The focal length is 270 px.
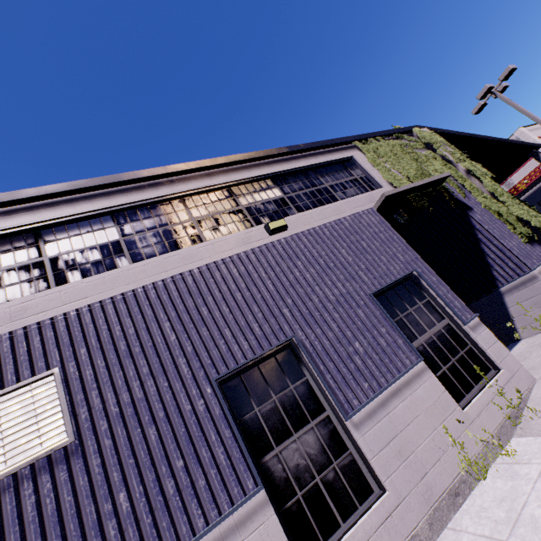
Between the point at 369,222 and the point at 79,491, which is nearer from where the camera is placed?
the point at 79,491

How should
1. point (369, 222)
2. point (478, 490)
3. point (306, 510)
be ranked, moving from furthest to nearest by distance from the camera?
point (369, 222)
point (478, 490)
point (306, 510)

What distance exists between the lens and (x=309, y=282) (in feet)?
17.9

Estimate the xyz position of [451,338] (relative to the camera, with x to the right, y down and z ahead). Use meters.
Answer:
(3.79, 1.42, 5.66)

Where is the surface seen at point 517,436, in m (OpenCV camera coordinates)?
(4.16, 2.80, 4.55)

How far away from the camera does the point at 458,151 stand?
9.66 meters

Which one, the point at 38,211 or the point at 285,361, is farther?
the point at 38,211

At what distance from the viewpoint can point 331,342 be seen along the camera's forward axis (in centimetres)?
486

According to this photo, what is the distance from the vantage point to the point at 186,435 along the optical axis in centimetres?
366

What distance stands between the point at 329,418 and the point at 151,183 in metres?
5.85

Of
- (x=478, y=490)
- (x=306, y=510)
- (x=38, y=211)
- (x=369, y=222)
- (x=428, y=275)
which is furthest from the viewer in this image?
(x=369, y=222)

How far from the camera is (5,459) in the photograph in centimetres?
315

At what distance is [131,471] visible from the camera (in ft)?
11.0

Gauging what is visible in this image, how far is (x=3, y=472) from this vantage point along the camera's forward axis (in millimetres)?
3082

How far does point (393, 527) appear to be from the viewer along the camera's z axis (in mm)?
3605

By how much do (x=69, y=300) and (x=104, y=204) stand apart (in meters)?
2.13

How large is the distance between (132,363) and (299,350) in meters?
2.65

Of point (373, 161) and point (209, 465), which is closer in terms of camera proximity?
point (209, 465)

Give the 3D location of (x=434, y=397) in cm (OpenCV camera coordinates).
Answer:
(285, 221, 471)

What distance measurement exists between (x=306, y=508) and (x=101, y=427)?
293cm

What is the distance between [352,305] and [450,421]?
2454 mm

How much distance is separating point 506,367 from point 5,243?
9645 mm

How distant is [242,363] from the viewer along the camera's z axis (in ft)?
14.0
